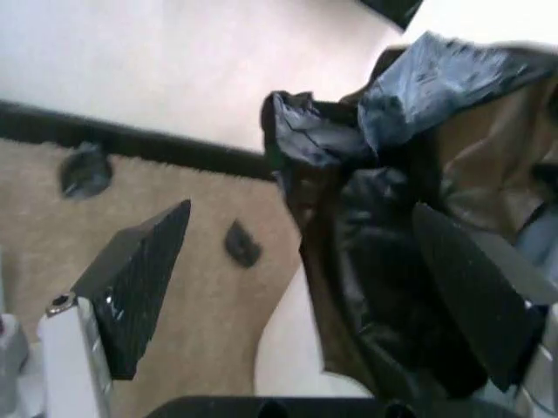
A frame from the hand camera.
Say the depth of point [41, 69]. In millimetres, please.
It's 367 mm away.
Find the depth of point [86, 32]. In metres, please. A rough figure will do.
0.35 m.
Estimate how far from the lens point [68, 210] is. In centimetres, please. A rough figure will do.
Roughly 40 cm from the viewpoint.
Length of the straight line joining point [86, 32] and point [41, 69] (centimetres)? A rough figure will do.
It comes to 8 cm.
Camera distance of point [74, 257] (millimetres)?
Maybe 376 mm.
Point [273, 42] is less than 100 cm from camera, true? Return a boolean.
true
